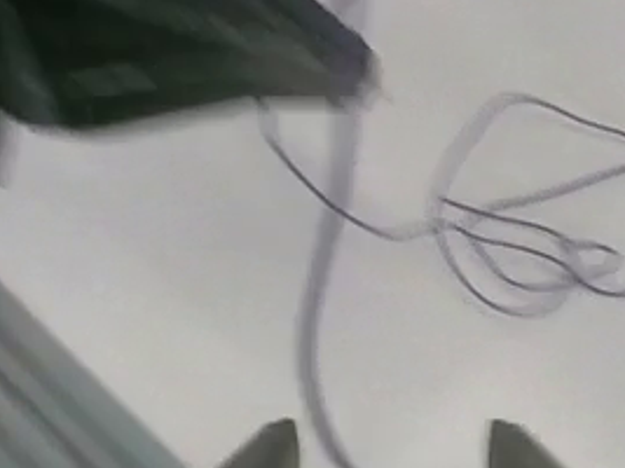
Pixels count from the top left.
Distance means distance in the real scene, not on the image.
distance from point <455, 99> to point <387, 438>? ~17.1 centimeters
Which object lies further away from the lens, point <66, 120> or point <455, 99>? point <455, 99>
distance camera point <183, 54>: ~21.7 centimeters
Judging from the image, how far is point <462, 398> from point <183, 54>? ~24.4 centimeters
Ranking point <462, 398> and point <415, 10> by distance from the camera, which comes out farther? point <415, 10>
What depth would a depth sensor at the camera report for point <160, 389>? ~44.7 centimeters
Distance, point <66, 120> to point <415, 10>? ~29.5 centimeters
